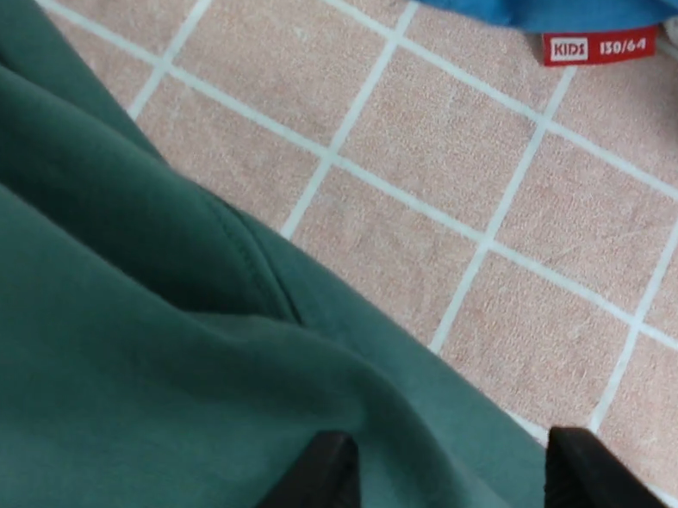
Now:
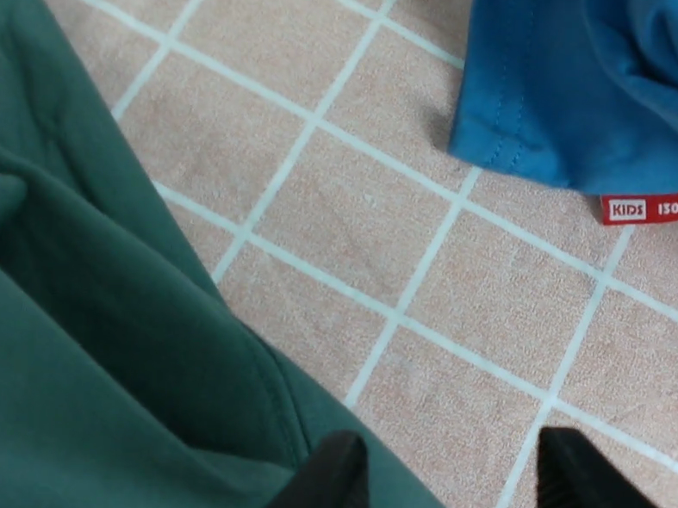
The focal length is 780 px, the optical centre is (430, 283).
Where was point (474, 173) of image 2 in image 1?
[411, 8]
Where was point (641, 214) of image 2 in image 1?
[582, 54]
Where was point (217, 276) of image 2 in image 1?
[135, 110]
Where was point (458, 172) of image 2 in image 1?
[394, 7]
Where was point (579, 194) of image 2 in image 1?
[520, 33]
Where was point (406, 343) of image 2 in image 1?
[340, 184]
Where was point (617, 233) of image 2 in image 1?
[558, 76]
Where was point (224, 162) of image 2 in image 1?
out of view
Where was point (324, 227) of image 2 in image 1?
[251, 62]
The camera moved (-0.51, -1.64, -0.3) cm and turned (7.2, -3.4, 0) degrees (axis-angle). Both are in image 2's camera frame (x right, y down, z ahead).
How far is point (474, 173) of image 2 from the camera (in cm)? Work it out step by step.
Same point in image 1: (411, 8)
Lens distortion: small
With the camera's turn undone = (411, 8) rotated by (-7.2, 3.4, 0) degrees = (457, 114)
Shift in y = 114 − 173 = -59 px
Pixels from centre = 114 − 283 = -169 px
Depth = (focal length × move down − pixels from centre × move ahead) / shift = (780 × (-1.64) − (-169) × (-0.3)) / (-59) = (-1279.2 − 50.7) / (-59) = -1329.9 / (-59) = 22.5 cm
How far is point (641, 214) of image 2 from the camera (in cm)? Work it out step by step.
Same point in image 1: (582, 54)
Lens distortion: small
With the camera's turn undone = (582, 54) rotated by (-7.2, 3.4, 0) degrees = (626, 155)
Shift in y = 155 − 214 = -59 px
Pixels from centre = 155 − 283 = -128 px
Depth = (focal length × move down − pixels from centre × move ahead) / shift = (780 × (-1.64) − (-128) × (-0.3)) / (-59) = (-1279.2 − 38.4) / (-59) = -1317.6 / (-59) = 22.3 cm
